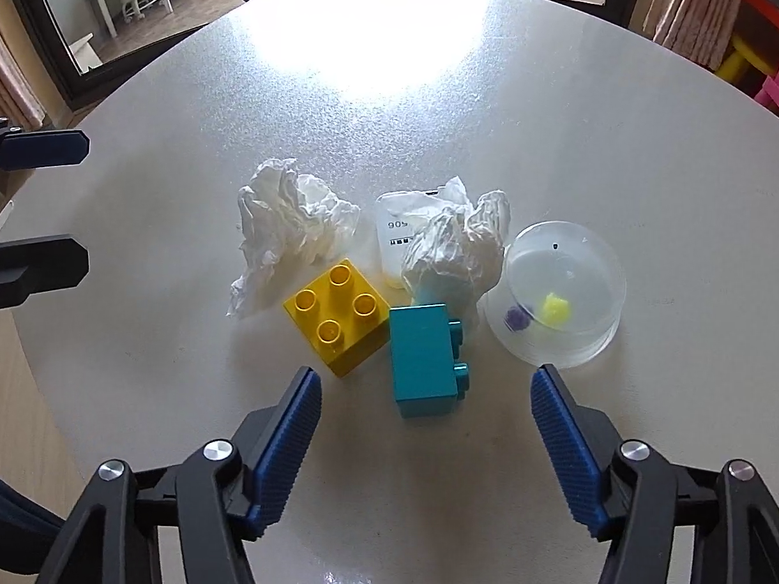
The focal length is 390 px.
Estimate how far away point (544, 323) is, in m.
0.147
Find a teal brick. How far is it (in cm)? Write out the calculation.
Position in the image: (424, 364)
Edge pixels: (390, 363), (458, 357)
Span in the image = sqrt((458 - 390)**2 + (363 - 357)**2) = 68 px
Actual span ~ 2.1 cm
Distance from the camera = focal length * actual span / span in the image = 390 * 2.1 / 68 = 12.0 cm
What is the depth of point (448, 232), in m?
0.136
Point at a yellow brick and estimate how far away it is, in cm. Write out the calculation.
Position in the image: (338, 319)
Edge pixels: (315, 280), (371, 354)
Span in the image = sqrt((371 - 315)**2 + (354 - 280)**2) = 93 px
Actual span ~ 3.5 cm
Distance from the camera = focal length * actual span / span in the image = 390 * 3.5 / 93 = 14.7 cm
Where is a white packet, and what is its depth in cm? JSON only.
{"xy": [396, 230], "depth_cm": 17.1}
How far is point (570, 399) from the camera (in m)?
0.094
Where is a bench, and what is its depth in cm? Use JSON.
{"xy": [648, 131], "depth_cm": 22.1}
